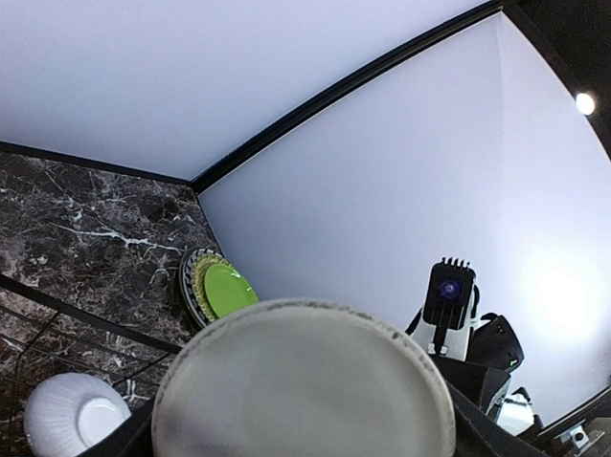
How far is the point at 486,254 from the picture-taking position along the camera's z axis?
649 millimetres

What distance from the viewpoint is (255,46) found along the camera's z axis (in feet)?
1.613

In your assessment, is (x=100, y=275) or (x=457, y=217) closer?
(x=100, y=275)

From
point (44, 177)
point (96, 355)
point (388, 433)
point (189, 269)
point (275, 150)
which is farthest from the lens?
point (275, 150)

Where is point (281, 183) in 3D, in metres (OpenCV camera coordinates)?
(-0.059, -0.110, 0.794)

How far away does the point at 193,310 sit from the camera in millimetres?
511

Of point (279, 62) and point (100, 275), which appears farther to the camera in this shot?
point (279, 62)

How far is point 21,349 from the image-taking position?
241 millimetres

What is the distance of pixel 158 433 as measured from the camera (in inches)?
2.53

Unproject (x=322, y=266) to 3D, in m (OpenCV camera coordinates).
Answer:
(0.039, 0.088, 0.760)

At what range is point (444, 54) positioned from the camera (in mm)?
677

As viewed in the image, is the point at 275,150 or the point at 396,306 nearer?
the point at 396,306

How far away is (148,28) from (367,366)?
46.0 centimetres

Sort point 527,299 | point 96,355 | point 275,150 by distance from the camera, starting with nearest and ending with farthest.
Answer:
point 96,355 < point 527,299 < point 275,150

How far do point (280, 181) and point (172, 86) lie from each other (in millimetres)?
374

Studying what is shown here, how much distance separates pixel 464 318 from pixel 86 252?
1.536ft

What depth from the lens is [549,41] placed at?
6.098 ft

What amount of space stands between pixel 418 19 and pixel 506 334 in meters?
0.675

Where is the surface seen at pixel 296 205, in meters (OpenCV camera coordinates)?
(-0.022, -0.056, 0.781)

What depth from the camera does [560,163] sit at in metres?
0.593

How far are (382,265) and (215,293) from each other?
1.199 ft

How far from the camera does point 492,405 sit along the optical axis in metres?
0.170

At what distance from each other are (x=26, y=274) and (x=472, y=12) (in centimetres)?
102.6
